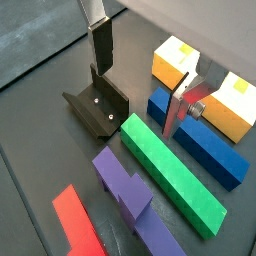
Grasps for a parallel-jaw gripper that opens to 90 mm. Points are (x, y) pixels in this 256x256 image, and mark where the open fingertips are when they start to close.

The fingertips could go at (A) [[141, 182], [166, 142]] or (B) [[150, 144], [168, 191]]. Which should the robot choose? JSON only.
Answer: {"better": "A", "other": "too_narrow"}

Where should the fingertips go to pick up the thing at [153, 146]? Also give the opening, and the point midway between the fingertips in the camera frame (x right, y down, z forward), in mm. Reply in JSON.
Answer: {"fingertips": [[146, 186], [185, 163]], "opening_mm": 85, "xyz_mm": [77, 65, 289]}

